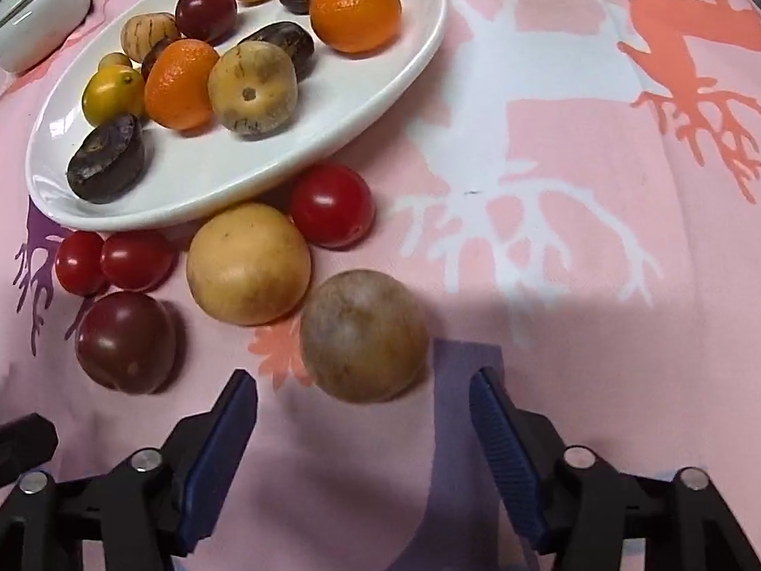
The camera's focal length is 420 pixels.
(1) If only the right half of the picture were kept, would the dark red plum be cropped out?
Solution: yes
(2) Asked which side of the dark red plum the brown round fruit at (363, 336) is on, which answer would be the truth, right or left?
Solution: right
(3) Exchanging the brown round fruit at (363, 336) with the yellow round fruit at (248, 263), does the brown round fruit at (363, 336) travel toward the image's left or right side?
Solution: left
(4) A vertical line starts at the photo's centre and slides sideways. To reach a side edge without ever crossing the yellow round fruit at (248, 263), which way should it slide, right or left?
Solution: right
